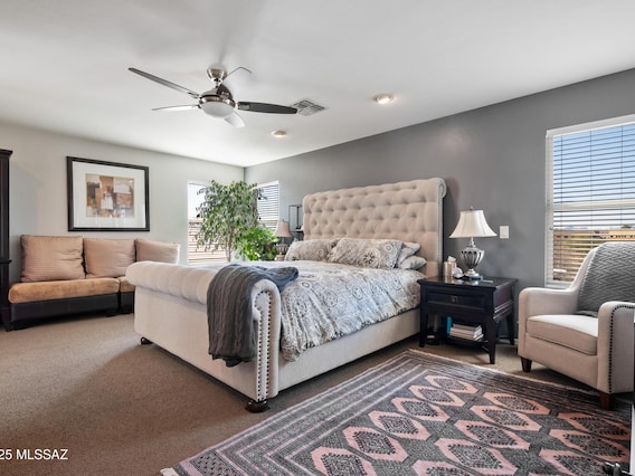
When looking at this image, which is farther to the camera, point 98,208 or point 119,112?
point 98,208

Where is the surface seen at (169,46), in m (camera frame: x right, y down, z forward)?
(-1.05, -1.37, 2.47)

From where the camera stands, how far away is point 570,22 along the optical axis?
210 centimetres

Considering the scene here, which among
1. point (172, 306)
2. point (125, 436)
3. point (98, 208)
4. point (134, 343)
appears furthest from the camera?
point (98, 208)

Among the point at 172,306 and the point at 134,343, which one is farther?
the point at 134,343

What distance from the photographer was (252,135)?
4.63 meters

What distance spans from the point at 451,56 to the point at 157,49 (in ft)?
7.15

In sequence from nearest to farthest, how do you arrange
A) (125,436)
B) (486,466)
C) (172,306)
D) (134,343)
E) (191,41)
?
(486,466), (125,436), (191,41), (172,306), (134,343)

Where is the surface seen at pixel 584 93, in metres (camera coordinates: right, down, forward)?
(2.35, -1.28, 2.90)

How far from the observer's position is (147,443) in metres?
1.77

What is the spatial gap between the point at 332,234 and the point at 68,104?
3.28 metres

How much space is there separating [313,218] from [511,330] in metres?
2.90

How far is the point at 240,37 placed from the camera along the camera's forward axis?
234 centimetres

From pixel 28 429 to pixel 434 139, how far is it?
4172 mm

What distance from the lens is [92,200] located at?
16.6ft

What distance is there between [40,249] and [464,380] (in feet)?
16.5

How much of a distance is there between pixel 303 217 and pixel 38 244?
343 centimetres

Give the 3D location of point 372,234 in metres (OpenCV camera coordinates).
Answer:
(0.70, -0.05, 4.23)

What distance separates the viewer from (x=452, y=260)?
11.3 feet

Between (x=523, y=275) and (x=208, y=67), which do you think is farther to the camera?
(x=523, y=275)

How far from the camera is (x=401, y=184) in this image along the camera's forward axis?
13.1ft

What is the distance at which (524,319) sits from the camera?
252 centimetres

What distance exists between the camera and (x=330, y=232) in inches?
187
